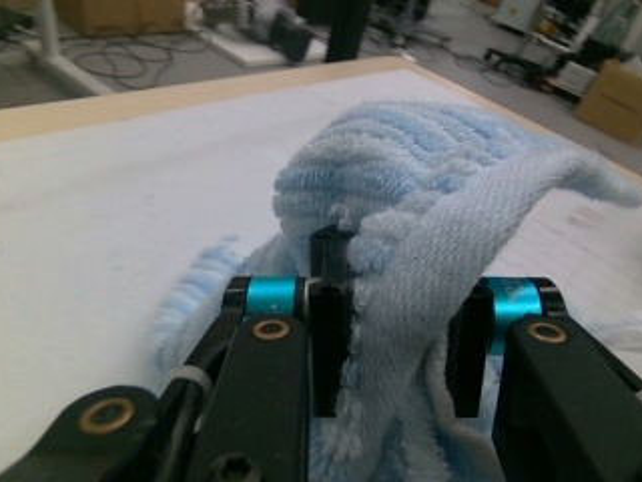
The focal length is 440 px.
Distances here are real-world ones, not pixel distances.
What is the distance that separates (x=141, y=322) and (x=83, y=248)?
0.191 feet

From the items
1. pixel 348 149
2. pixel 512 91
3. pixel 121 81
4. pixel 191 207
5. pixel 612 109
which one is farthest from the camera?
pixel 512 91

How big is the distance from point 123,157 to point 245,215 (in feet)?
0.309

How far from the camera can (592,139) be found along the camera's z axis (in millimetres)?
2441

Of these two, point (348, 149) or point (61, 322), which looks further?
point (61, 322)

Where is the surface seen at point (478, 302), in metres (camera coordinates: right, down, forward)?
(0.030, 0.012, 0.083)

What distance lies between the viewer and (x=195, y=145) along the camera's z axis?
12.73 inches

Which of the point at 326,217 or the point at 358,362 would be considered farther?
the point at 326,217

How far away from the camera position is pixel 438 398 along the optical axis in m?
0.088

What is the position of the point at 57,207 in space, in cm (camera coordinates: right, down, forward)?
(-14.4, -1.8, 24.2)

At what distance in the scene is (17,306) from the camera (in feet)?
0.630

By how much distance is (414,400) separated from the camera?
0.090 metres

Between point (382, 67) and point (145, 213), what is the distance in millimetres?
473

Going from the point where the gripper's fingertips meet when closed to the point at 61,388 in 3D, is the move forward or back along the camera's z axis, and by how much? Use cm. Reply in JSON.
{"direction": "forward", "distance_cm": 5.7}

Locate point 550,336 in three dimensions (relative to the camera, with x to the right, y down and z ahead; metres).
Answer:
(0.038, 0.016, 0.071)

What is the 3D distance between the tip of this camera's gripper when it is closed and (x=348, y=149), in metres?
0.032

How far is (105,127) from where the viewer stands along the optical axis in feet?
1.031

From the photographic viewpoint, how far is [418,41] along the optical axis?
3.200 m

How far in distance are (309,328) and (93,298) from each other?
0.157 metres

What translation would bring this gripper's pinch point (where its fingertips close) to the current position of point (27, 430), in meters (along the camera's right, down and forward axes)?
(-0.118, 0.060, 0.044)

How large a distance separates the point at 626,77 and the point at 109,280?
120.90 inches

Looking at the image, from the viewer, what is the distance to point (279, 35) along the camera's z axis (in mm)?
2147

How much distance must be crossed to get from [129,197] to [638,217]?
1.499 ft

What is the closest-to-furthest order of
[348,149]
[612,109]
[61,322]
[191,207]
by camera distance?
[348,149]
[61,322]
[191,207]
[612,109]

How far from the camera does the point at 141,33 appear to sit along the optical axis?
203.8cm

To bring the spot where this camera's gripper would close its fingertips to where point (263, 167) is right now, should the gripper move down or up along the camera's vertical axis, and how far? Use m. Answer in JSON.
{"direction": "up", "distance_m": 0.060}

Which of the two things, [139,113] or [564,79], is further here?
[564,79]
